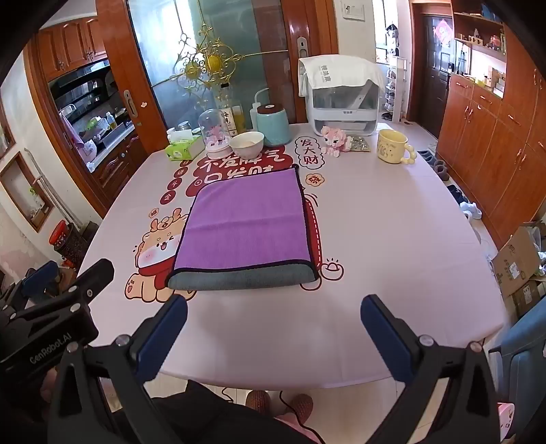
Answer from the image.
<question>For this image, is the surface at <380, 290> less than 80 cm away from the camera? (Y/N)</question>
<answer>Y.</answer>
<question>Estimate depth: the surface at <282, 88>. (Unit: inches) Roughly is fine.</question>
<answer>~28 in.</answer>
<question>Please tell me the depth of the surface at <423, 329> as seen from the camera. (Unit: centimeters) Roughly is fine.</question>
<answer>~26 cm.</answer>
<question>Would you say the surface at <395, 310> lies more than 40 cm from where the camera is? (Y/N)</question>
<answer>N.</answer>
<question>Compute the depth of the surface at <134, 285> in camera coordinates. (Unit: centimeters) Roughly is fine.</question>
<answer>~40 cm.</answer>
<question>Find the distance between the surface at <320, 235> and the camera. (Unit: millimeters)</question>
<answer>~420 mm.</answer>
